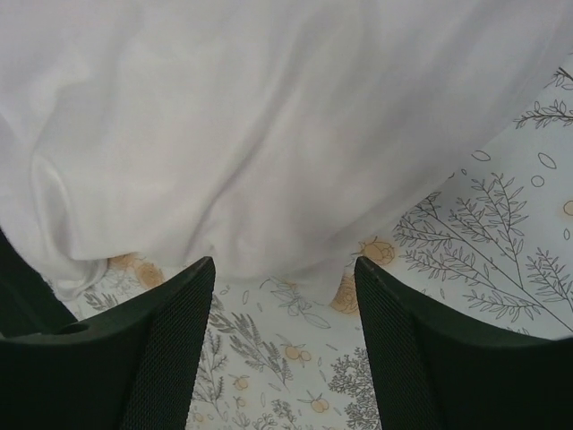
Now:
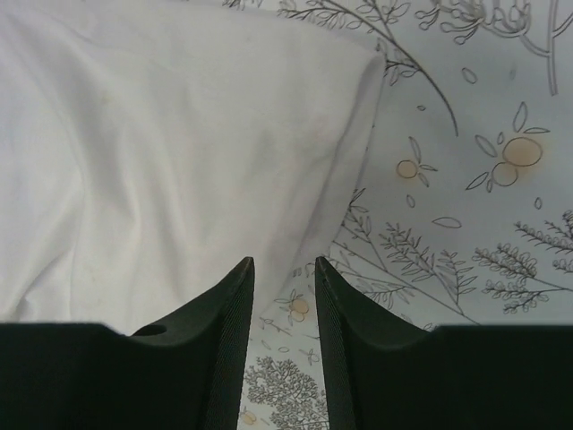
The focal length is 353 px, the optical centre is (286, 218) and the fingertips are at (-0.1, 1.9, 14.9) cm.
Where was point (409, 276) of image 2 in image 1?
[542, 296]
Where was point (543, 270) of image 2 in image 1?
out of view
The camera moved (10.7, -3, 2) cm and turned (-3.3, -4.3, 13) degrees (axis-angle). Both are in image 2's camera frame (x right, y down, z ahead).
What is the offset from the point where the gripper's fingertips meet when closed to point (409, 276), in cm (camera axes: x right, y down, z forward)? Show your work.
Same point in image 1: (542, 296)
Lens distortion: small
Without the rotation = (542, 296) rotated by (3.3, 4.3, -13) degrees = (592, 214)
Parallax in x = 592 - 409 = 183 px
Pixels from centre = 592 - 286 = 306 px
Depth = (focal length * move right - pixels from centre * move ahead) / parallax = (353 * 10.7 - 306 * 2) / 183 = (3777.1 - 612) / 183 = 3165.1 / 183 = 17.3 cm
Right of the camera = (x - centre x) * depth / focal length = (409 - 286) * 17.3 / 353 = 6.0 cm
Down from the camera = (y - centre y) * depth / focal length = (276 - 218) * 17.3 / 353 = 2.8 cm
From the fingertips = (right, down, depth) - fingertips = (6.0, 2.8, 17.3) - (-0.1, 1.9, 14.9) = (6.1, 0.9, 2.4) cm
Would the fingertips close on that exact spot? no
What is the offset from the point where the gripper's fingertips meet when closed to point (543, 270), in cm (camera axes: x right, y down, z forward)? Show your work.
Same point in image 1: out of view, so can't triangulate
Estimated depth: about 14.5 cm
Right of the camera: about 10.7 cm
Down from the camera: about 2.2 cm
From the fingertips = (right, down, depth) - fingertips = (10.7, 2.2, 14.5) - (-0.1, 1.9, 14.9) = (10.8, 0.3, -0.4) cm
Would the fingertips close on that exact spot? no
